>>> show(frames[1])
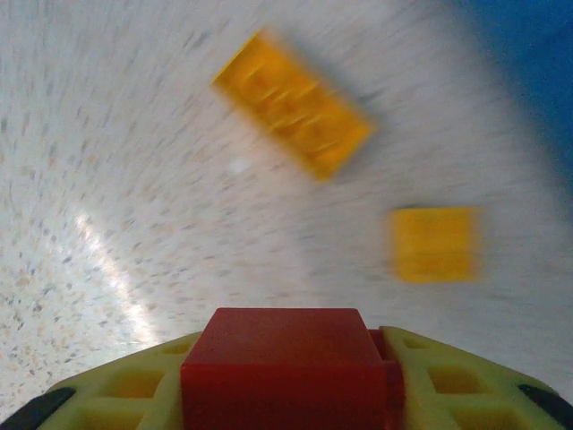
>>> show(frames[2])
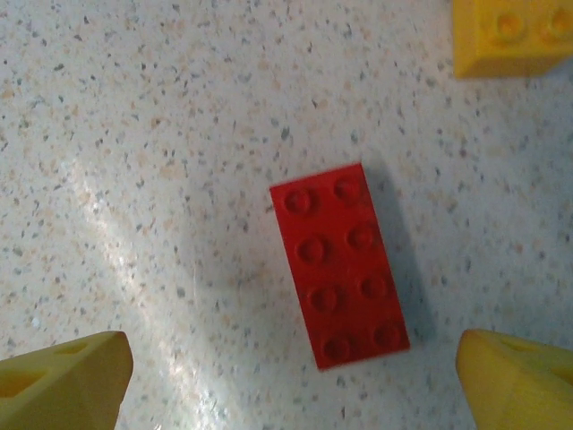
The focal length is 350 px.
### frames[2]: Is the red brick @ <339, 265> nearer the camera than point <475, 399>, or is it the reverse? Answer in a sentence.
Weighing the red brick @ <339, 265> against point <475, 399> for camera distance, the nearer is point <475, 399>.

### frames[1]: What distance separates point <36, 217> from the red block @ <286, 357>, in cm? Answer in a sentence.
Point <36, 217> and the red block @ <286, 357> are 16.4 centimeters apart.

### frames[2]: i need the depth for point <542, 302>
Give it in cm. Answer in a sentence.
From the lens, point <542, 302> is about 12.8 centimeters away.

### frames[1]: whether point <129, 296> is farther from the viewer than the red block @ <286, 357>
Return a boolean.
true

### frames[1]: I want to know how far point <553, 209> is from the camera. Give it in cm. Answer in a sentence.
The estimated depth of point <553, 209> from the camera is 16.4 centimeters.

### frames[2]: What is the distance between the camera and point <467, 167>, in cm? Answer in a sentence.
From the lens, point <467, 167> is about 13.0 centimeters away.

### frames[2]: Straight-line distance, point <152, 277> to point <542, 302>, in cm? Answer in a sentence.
The distance from point <152, 277> to point <542, 302> is 14.8 centimeters.

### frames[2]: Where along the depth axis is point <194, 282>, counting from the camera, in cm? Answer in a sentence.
The depth of point <194, 282> is 13.7 centimeters.

